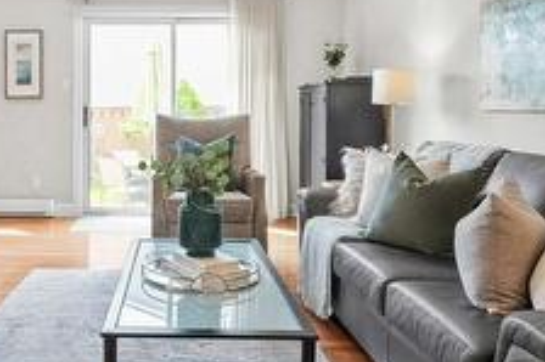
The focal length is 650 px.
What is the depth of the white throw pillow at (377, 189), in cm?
324.2
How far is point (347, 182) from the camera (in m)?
3.539
